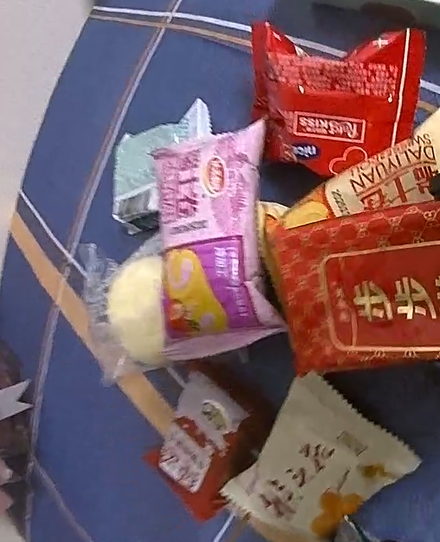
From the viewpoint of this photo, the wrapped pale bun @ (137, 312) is 21.5 cm away.
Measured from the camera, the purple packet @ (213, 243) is 17.2 cm away.
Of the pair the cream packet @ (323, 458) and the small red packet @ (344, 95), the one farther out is the cream packet.
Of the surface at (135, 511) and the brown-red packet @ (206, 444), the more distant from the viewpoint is the surface at (135, 511).
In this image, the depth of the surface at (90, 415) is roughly 31.2 cm.
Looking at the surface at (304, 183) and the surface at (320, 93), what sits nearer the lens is the surface at (320, 93).
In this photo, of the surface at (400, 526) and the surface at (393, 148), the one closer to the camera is the surface at (393, 148).
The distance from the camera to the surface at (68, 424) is 33.9 cm.
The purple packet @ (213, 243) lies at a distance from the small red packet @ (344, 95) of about 7.7 cm.
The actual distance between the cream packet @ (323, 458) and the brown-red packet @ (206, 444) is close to 6.2 cm.
